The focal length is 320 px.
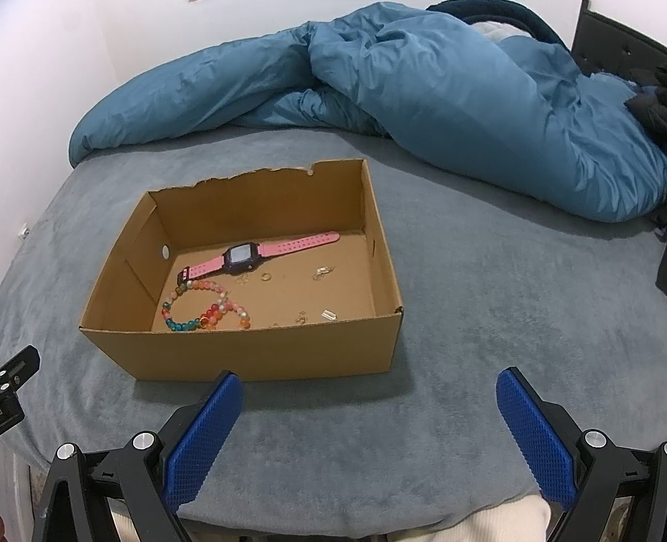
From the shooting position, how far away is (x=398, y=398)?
0.28 metres

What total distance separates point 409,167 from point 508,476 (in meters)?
0.50

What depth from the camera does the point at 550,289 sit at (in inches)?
13.66

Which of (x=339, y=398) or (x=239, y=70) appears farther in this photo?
(x=239, y=70)

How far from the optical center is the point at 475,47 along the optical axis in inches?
14.39

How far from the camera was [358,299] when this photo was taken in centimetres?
36.2

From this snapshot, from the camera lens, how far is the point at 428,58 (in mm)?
388

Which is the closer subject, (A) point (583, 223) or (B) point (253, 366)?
(B) point (253, 366)

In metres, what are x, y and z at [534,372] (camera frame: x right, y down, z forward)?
(0.216, 0.109, 0.279)

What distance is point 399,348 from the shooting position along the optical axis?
318 millimetres

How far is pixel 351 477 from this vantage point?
0.23 m

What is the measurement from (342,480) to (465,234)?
1.163ft

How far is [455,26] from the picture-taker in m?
0.40

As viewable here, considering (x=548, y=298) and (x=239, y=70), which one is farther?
(x=239, y=70)

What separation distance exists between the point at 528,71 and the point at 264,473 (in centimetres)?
82.8

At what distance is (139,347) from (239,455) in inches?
5.32

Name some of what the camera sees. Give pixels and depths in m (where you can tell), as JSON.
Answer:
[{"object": "multicoloured bead bracelet", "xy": [198, 309]}, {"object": "pink watch", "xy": [259, 254], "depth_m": 0.407}, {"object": "rumpled teal duvet", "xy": [414, 87], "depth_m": 0.409}, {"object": "open cardboard box", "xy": [239, 353], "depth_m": 0.248}]

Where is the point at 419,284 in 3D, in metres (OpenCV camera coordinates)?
(0.105, 0.016, 0.374)
